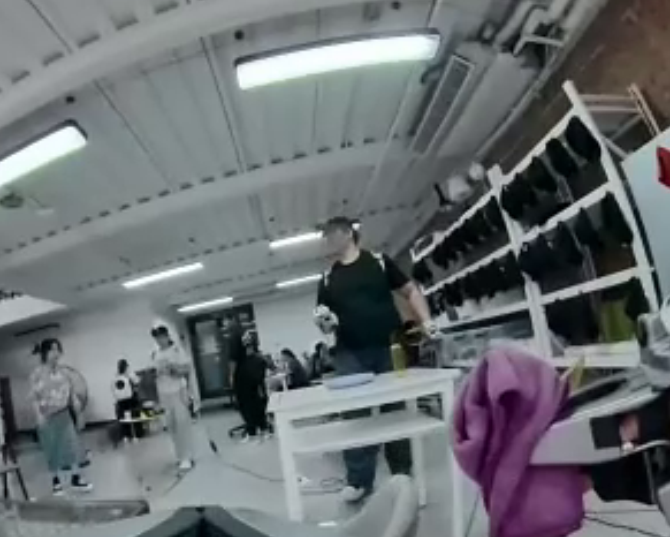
1. How far is the purple cloth at [505, 432] from where the picture was taken?
[1] 0.23 m [2] 0.41 m
1
2. How far is the surface at [77, 298] from where the picture was taken?
[1] 4.02 m [2] 8.59 m
1
3. How far is the surface at [100, 130] from where the picture was taken?
[1] 9.67 m [2] 20.41 m [3] 4.59 m [4] 2.17 m
4
4. How far is the surface at [394, 47] from where the picture was taken?
[1] 3.62 m [2] 2.02 m [3] 6.50 m
2
5. How far is the surface at [415, 153] from where the picture was taken?
[1] 3.67 m [2] 7.56 m
1
6. How far is the surface at [328, 469] from where the picture was taken?
[1] 2.68 m [2] 1.61 m [3] 0.97 m
1
7. In the actual world, the purple cloth at [505, 432] is how far from the surface at [328, 469]?
[1] 1.96 m [2] 2.89 m
2
